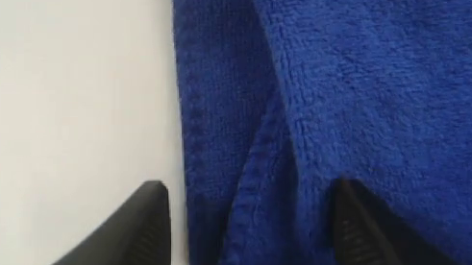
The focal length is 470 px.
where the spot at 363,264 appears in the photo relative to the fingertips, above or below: below
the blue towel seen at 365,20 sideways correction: right by 3 centimeters
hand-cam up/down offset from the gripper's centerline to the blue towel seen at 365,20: up by 4 centimeters
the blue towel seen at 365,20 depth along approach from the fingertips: 2 centimeters
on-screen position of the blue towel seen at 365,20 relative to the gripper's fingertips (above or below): above
